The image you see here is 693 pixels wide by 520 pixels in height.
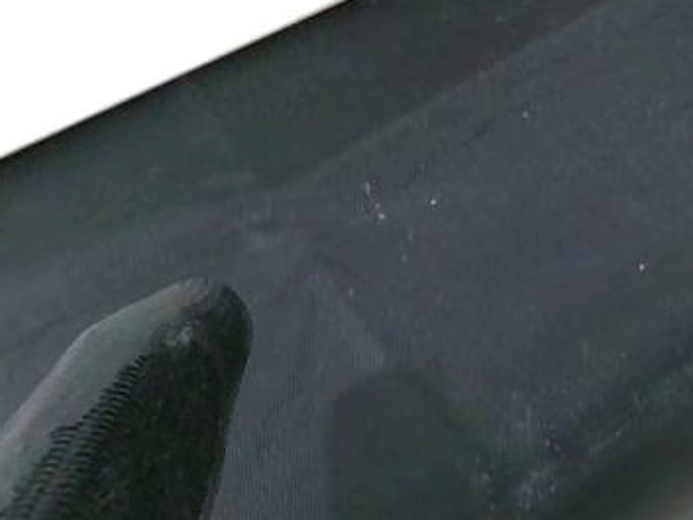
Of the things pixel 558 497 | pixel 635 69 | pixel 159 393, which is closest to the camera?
pixel 159 393

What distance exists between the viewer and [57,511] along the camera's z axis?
0.065 meters

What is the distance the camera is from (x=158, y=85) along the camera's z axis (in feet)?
0.664

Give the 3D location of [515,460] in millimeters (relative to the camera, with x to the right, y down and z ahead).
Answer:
(31, 36, 143)

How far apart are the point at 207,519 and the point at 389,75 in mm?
133

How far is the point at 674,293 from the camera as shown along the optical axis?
0.157 meters

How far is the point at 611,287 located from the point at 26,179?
135 millimetres

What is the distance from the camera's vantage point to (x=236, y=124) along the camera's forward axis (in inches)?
7.68

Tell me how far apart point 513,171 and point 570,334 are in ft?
0.138

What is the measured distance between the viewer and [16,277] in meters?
0.179

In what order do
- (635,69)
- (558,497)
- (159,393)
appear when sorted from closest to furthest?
(159,393), (558,497), (635,69)

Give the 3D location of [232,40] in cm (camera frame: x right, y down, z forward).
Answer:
(-2.8, -5.6, 20.2)

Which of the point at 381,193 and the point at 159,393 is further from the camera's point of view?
the point at 381,193

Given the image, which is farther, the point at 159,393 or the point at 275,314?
the point at 275,314

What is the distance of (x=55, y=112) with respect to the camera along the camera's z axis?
194 mm

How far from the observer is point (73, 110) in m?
0.195

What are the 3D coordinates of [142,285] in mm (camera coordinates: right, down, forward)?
(-42, 5, 173)

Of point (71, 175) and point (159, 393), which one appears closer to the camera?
point (159, 393)

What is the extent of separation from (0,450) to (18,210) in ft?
0.422

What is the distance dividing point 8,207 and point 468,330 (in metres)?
0.108

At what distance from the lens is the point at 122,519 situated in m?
0.071

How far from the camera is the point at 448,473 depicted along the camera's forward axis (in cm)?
14.4
